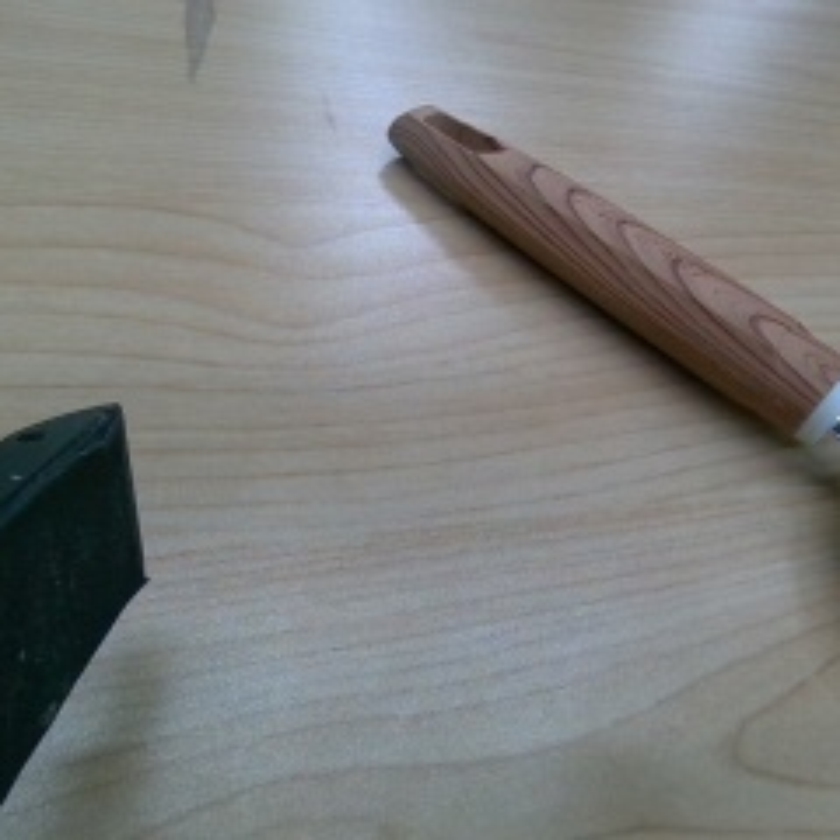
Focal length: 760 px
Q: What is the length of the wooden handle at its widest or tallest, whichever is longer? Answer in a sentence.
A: The length of the wooden handle is about 4.7 in.
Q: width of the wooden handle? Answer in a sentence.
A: The breadth of the wooden handle is about 0.8 in.
